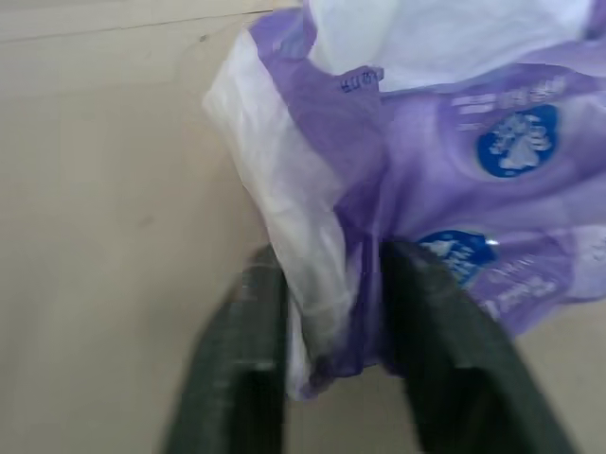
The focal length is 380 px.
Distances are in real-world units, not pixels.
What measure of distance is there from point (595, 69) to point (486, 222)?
4.9 centimetres

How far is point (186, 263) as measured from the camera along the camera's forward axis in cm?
10.5

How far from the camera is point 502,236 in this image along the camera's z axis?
9.8cm

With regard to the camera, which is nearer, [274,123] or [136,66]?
[274,123]

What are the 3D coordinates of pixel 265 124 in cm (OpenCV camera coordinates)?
(-0.9, -2.4, 8.6)

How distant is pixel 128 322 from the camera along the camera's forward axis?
9.6 cm

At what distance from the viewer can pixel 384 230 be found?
0.09 metres

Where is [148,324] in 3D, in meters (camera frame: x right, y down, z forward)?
(-0.040, 0.025, 0.096)

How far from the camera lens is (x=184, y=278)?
0.10m

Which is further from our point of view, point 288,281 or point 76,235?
point 76,235

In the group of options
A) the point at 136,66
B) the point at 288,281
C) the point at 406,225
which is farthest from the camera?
the point at 136,66

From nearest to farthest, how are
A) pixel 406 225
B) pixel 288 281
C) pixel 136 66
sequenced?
pixel 288 281
pixel 406 225
pixel 136 66

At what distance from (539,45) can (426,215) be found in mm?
60

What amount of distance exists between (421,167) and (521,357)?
0.05 m

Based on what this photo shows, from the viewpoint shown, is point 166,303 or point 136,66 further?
point 136,66

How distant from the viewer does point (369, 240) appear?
0.283ft

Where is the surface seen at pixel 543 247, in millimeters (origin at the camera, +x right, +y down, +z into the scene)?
(63, 5, 97)

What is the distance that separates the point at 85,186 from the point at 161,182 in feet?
0.08

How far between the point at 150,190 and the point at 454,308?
9.5 centimetres

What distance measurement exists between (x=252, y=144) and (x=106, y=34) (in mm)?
121

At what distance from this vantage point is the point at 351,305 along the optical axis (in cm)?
7.5

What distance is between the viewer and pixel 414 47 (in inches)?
4.18

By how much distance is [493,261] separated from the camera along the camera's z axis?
0.315 feet
